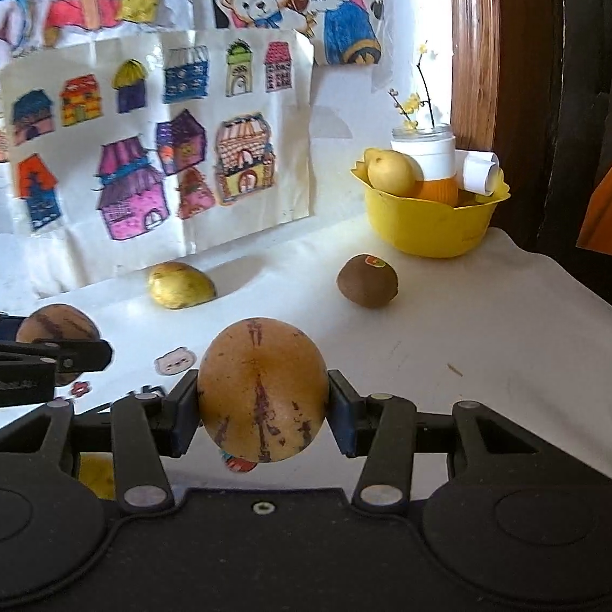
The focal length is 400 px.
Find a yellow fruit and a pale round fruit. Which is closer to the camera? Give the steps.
Yellow fruit: at (177, 285), depth ≈ 42.1 cm
Pale round fruit: at (264, 377), depth ≈ 11.0 cm
Compare the depths: 11.0 < 42.1
Closer: pale round fruit
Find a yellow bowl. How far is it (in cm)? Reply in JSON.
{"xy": [425, 229], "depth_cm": 44.2}
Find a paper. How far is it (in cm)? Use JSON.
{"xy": [153, 149], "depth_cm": 40.3}
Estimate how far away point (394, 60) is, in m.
0.503
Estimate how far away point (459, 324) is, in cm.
38.9
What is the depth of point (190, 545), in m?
0.046
